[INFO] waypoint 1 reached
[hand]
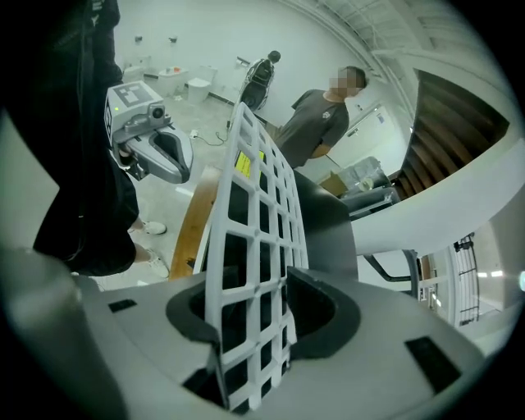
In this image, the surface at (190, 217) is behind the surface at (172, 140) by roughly 41.8 cm.
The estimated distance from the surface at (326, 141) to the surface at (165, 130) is 105.0 cm.
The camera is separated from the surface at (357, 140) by 257.4 cm.
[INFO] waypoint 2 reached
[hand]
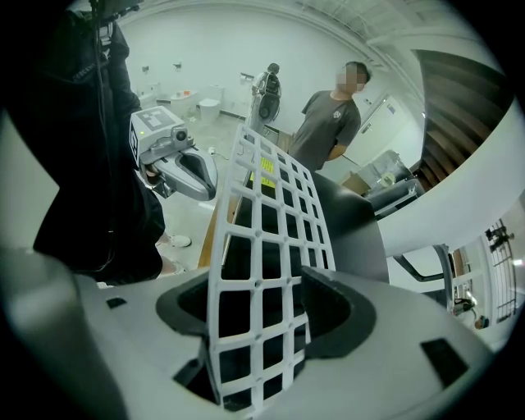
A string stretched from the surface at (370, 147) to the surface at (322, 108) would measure 325.1 cm.
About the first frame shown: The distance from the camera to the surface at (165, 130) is 14.9 cm.
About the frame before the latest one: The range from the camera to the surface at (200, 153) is 160.1 cm.
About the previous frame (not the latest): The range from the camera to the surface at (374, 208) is 77.7 cm.
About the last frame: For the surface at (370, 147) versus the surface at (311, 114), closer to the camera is the surface at (311, 114).
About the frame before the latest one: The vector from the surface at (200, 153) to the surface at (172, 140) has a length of 176.2 cm.
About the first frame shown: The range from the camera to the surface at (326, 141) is 84.9 cm.
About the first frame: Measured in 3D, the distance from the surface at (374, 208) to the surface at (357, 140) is 302.6 cm.
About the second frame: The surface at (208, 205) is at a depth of 145.5 cm.
